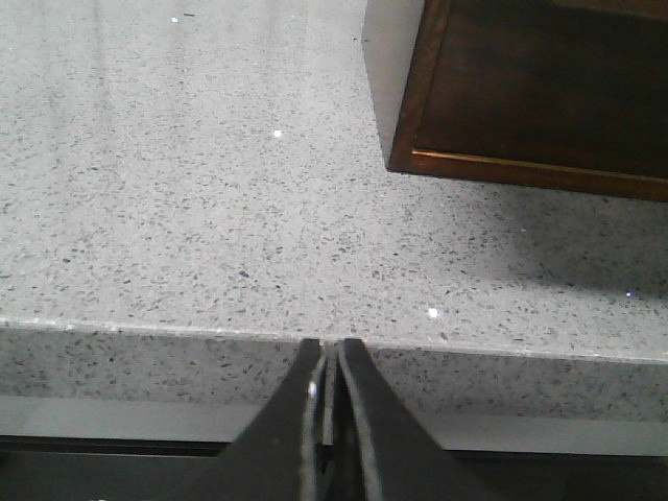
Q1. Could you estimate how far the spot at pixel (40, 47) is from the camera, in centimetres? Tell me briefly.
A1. The spot at pixel (40, 47) lies at roughly 37.4 centimetres from the camera.

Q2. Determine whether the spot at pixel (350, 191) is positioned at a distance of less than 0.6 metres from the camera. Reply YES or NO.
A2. YES

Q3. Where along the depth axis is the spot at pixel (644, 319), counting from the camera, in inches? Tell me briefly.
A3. Seen from the camera, the spot at pixel (644, 319) lies at a depth of 8.6 inches.

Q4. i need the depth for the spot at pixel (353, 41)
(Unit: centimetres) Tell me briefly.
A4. From where the picture was taken, the spot at pixel (353, 41) is about 49.7 centimetres away.

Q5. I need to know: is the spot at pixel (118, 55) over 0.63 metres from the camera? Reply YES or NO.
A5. NO

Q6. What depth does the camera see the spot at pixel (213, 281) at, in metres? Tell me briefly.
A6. The spot at pixel (213, 281) appears at a camera distance of 0.203 metres.

